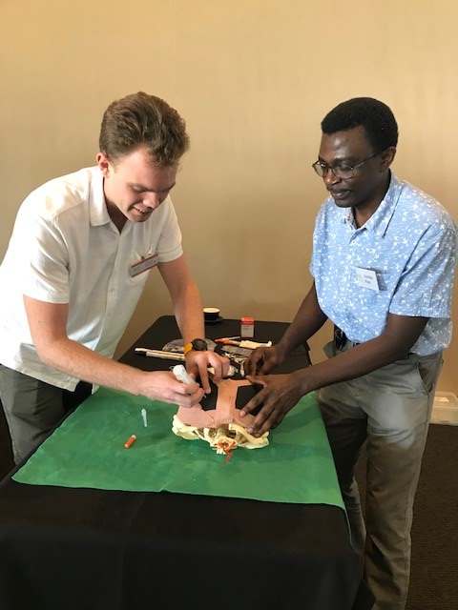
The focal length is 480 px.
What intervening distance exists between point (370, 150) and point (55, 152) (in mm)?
2095

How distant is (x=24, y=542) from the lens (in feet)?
2.96

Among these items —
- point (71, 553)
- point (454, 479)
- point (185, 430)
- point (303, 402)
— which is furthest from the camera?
point (454, 479)

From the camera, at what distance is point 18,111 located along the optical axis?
2.70 meters

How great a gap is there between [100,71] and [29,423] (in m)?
2.02

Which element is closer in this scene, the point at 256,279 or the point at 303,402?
the point at 303,402

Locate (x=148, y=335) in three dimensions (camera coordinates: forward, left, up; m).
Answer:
(2.19, 0.37, -0.14)

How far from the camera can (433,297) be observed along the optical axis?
1.23 meters

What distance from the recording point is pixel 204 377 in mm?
1315

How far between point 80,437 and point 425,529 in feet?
5.46

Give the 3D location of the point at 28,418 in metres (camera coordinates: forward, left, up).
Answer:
(1.44, 0.60, -0.34)

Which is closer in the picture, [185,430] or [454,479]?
[185,430]

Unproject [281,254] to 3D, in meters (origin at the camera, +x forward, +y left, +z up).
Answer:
(2.83, -0.31, 0.30)

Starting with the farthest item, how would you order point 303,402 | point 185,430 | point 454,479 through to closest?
point 454,479 > point 303,402 > point 185,430

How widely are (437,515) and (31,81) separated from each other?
9.99ft

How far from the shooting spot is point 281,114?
8.66 ft

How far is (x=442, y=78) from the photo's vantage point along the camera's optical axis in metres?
2.54

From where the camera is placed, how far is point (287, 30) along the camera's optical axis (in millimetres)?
2525

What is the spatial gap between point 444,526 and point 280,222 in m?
1.74

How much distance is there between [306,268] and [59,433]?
1.93m

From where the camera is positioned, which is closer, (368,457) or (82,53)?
(368,457)

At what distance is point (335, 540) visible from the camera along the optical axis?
2.94 ft

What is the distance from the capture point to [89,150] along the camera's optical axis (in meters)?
2.74
